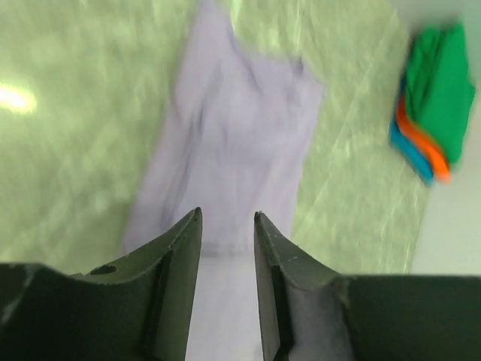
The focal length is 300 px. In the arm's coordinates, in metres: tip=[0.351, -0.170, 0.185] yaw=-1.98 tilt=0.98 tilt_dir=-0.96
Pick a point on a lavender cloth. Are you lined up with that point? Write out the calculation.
Lavender cloth: at (237, 131)
Where the gripper would land if it went straight down: (125, 186)
Error right in the image ≈ 0.131 m
Error up in the image ≈ 0.058 m
Image right, in the arm's axes = (cos(yaw), sin(yaw)) = (cos(-1.98), sin(-1.98)) = (-0.398, -0.917)
Image up, in the arm's axes = (-sin(yaw), cos(yaw)) = (0.917, -0.398)
Move = error right × image right + error up × image up = 0.131 × (-0.398, -0.917) + 0.058 × (0.917, -0.398) = (0.001, -0.143) m
New position = tip + move = (0.351, -0.170) + (0.001, -0.143) = (0.352, -0.313) m
Length of the move = √(0.001² + (-0.143)²) = 0.143 m
Lined up (within 0.02 m)? 0.143 ≥ 0.02, so no
